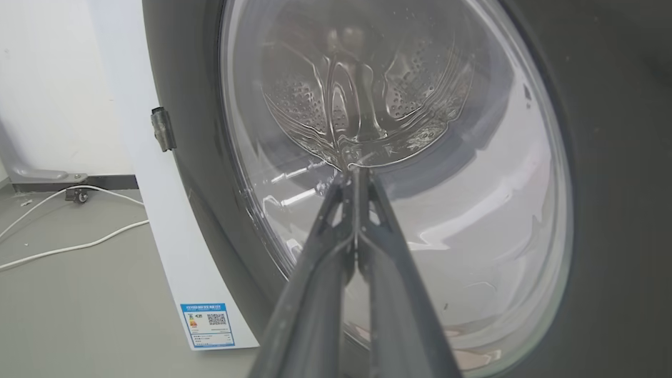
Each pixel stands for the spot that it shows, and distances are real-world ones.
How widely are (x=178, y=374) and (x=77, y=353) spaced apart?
210mm

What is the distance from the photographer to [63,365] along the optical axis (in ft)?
2.20

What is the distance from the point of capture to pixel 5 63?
0.93 m

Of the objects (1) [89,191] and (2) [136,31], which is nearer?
(2) [136,31]

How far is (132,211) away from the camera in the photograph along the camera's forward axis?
3.490ft

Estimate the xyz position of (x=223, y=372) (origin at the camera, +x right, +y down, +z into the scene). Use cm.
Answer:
(-19.5, 31.8, 64.5)

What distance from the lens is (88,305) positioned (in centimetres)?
78.3

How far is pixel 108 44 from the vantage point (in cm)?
36.7

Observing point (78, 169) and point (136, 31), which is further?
point (78, 169)

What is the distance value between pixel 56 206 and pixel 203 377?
803mm

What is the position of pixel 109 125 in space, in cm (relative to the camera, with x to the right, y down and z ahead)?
(-65.4, -18.5, 103.7)

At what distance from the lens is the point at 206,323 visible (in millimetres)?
607

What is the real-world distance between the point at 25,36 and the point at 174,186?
83.9 cm

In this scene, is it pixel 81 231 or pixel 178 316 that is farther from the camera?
pixel 81 231

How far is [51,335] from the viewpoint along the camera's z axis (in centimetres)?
72.2

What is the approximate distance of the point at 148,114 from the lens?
1.333 ft

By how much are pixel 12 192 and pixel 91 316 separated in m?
0.67

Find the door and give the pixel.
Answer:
(623, 211)
